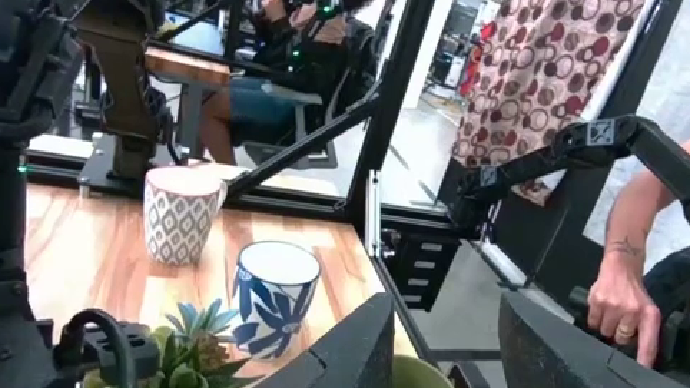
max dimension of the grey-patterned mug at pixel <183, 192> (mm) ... 124
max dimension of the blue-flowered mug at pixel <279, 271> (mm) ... 123
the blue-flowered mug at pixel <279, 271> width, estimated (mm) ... 73
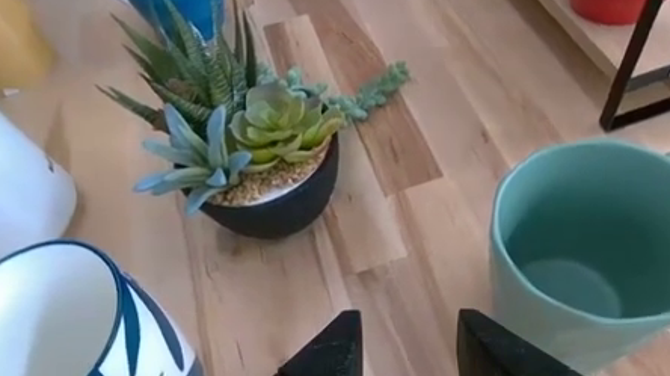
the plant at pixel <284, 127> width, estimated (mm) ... 61
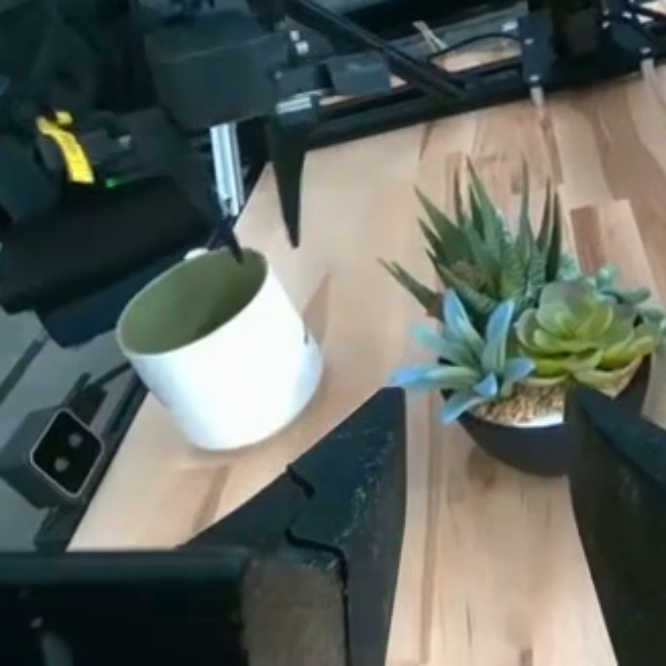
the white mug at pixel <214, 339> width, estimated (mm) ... 92
